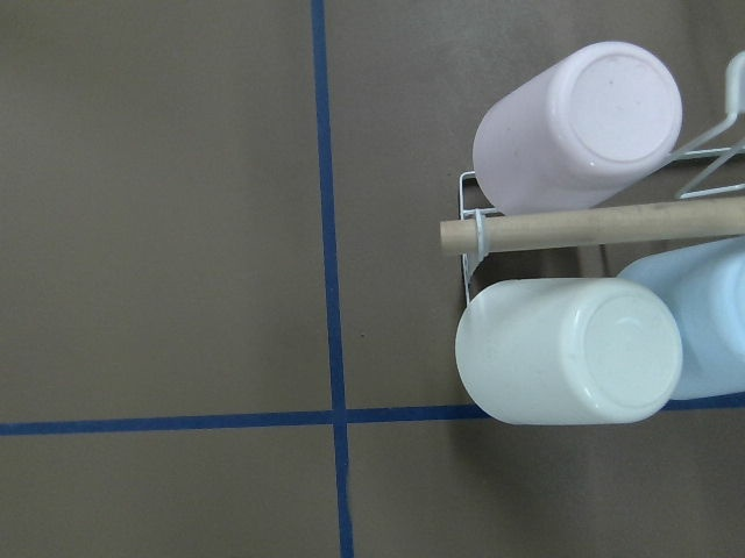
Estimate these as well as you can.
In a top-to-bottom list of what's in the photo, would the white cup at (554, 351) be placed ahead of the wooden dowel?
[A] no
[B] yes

[A] no

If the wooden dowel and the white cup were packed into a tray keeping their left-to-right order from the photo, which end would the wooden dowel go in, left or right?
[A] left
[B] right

[B] right

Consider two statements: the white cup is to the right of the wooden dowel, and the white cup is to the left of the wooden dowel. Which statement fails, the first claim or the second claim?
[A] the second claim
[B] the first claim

[B] the first claim

